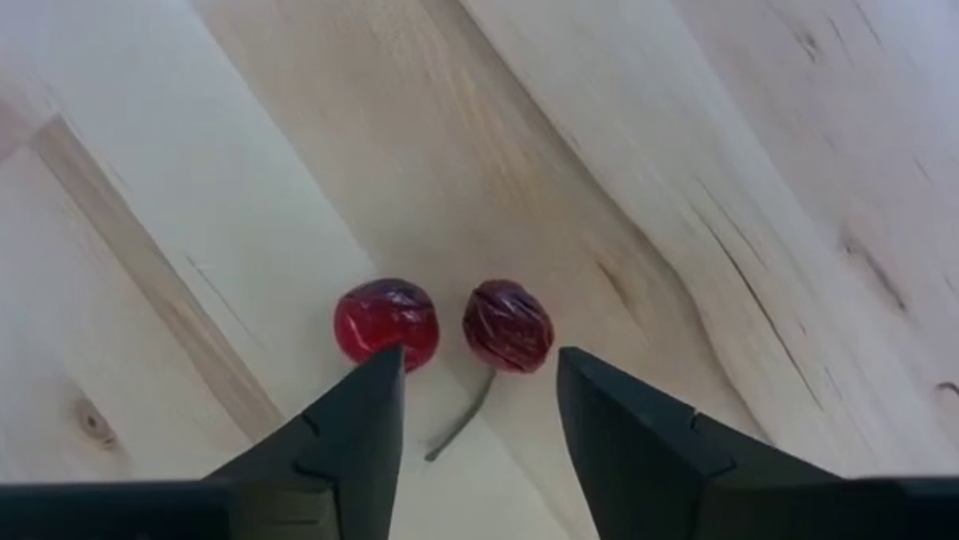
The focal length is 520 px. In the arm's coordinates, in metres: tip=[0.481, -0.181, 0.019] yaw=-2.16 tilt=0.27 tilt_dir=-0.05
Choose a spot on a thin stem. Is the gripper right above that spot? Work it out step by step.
Thin stem: at (455, 427)
Going straight down, the gripper lands at: (496, 361)
Error right in the image ~ -0.010 m
Error up in the image ~ -0.021 m
Image right, in the arm's axes = (cos(yaw), sin(yaw)) = (cos(-2.16), sin(-2.16)) = (-0.556, -0.831)
Image up, in the arm's axes = (-sin(yaw), cos(yaw)) = (0.831, -0.556)
Move = error right * image right + error up * image up = -0.010 * (-0.556, -0.831) + (-0.021) * (0.831, -0.556) = (-0.012, 0.020) m
Target = tip + move = (0.481, -0.181) + (-0.012, 0.020) = (0.469, -0.161) m
Distance to move = sqrt((-0.012)**2 + 0.020**2) = 0.023 m
Lined up (within 0.02 m)? 0.023 >= 0.02, so no
